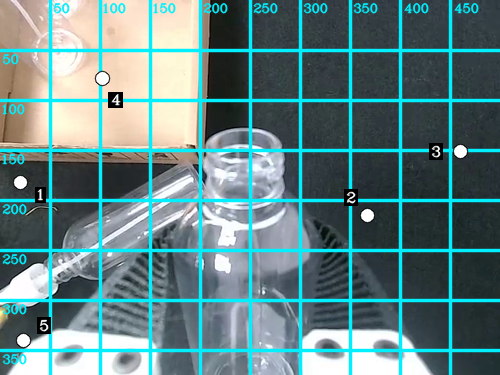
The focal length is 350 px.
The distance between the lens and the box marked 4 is 11 inches.
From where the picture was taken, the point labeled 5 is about 10 inches away.
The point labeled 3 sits 10 inches from the camera.
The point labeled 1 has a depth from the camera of 10 inches.
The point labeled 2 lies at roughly 10 inches from the camera.
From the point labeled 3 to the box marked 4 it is 11 inches.
